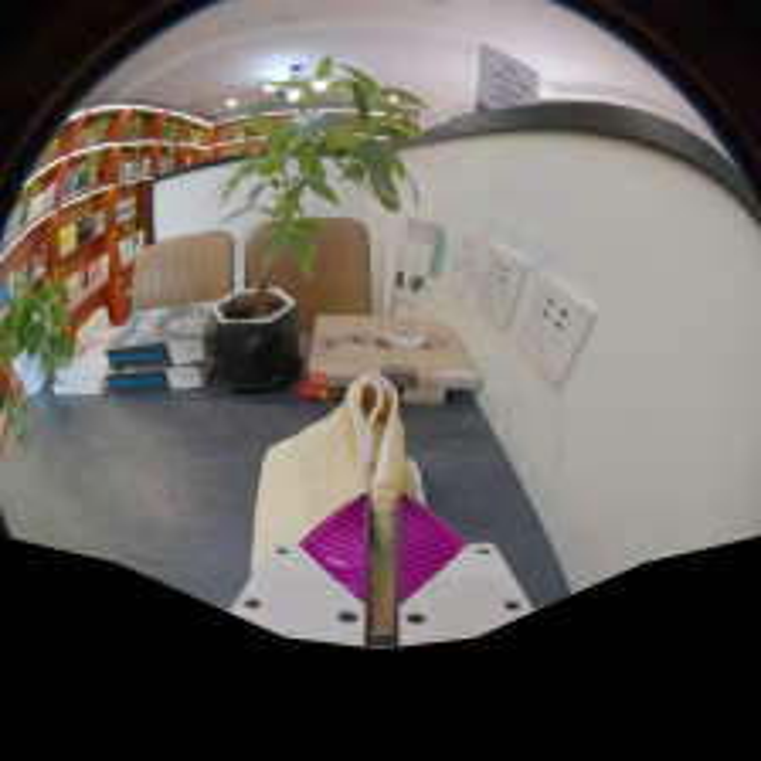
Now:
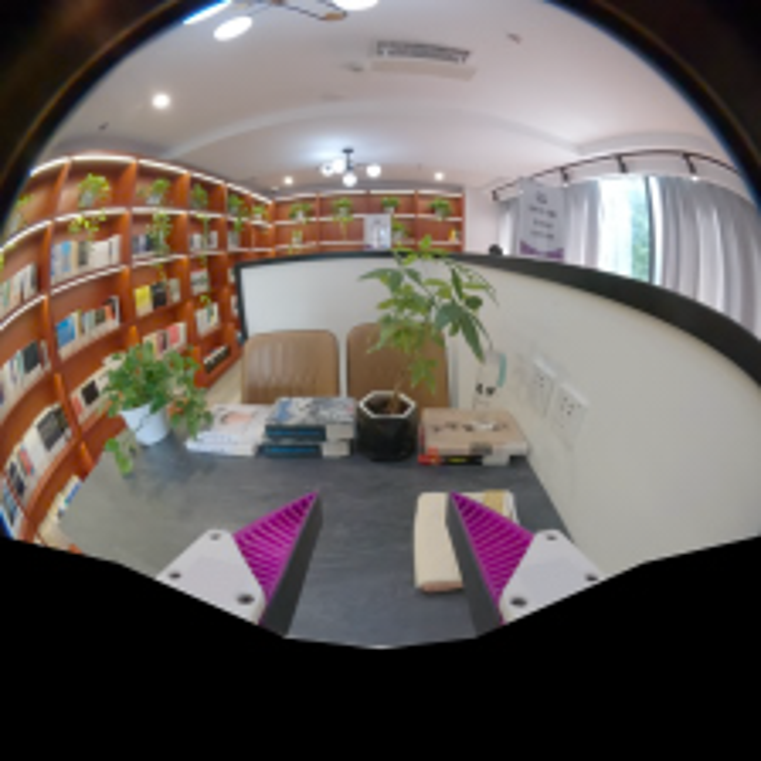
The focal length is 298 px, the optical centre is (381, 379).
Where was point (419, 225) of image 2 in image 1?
hidden
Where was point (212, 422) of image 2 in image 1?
[73, 356]
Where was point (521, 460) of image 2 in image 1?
[466, 398]
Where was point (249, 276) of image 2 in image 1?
[162, 189]
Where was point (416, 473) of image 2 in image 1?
[293, 415]
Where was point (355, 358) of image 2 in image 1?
[253, 261]
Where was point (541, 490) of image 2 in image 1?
[498, 451]
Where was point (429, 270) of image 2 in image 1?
hidden
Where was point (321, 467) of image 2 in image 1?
[167, 404]
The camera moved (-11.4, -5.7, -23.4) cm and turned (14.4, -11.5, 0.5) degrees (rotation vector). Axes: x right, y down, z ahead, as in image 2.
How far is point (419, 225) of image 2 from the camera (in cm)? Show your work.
In image 1: hidden, so can't triangulate
Estimated depth ≈ 435.8 cm
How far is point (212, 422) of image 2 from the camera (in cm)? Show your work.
In image 1: (73, 356)
Lens distortion: too large to triangulate
Estimated depth ≈ 69.4 cm
